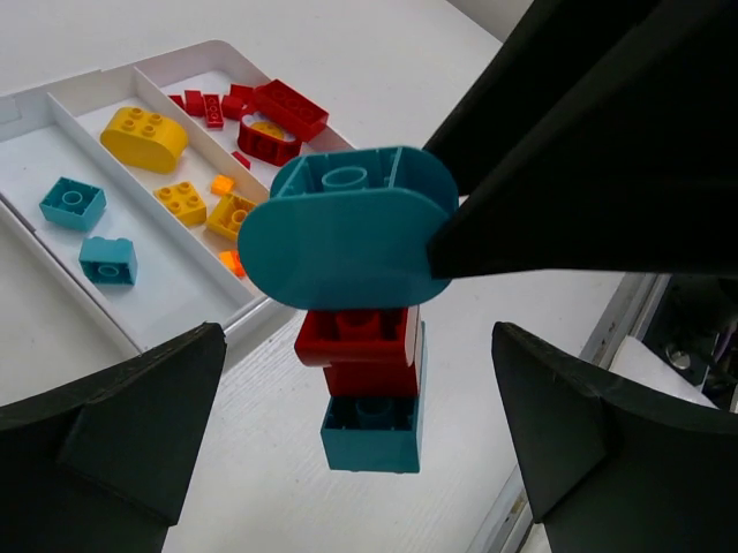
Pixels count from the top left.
1. If you stood where the camera is, facing the same way, which way, right or left, would you turn your head to look straight at the white tray at <52, 123>?
Left
2. On which side should I place a label so it sits over the white tray at <52, 123>, right or left?
Left
3. Does a band rising from the image's bottom edge touch the red lego at <283, 104> before it touches the teal lego at <341, 230>?
No
